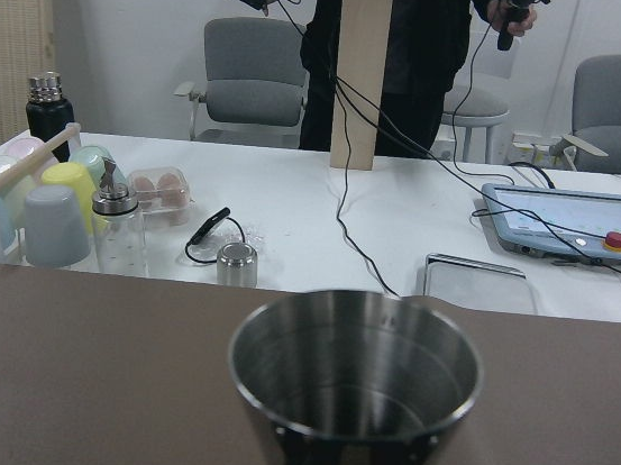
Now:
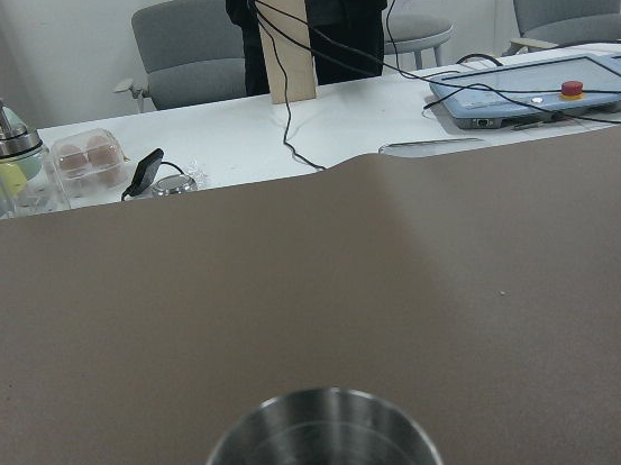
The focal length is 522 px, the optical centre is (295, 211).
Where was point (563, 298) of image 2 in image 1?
out of view
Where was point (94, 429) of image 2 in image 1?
out of view
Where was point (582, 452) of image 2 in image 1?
out of view
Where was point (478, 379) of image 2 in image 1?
out of view
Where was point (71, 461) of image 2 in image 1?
out of view
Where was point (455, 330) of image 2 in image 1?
out of view
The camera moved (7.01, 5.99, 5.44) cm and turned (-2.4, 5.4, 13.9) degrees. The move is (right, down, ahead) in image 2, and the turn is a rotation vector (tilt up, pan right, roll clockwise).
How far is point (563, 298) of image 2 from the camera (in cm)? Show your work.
Match in image 1: out of view, so can't triangulate
Depth by eye ≈ 30.5 cm
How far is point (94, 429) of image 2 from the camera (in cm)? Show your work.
Match in image 1: out of view, so can't triangulate
Depth by eye ≈ 26.9 cm
